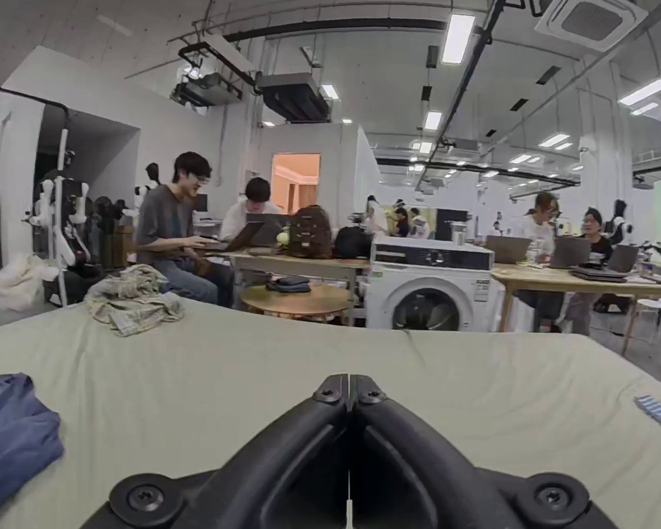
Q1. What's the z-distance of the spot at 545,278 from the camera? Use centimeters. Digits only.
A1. 122.6

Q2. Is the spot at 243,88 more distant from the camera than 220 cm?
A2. Yes

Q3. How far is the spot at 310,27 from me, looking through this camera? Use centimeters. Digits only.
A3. 325.1

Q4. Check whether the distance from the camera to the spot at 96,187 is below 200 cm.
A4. No

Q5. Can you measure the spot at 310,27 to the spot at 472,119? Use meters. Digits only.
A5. 5.698

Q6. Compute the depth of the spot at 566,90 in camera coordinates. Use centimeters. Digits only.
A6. 437.4

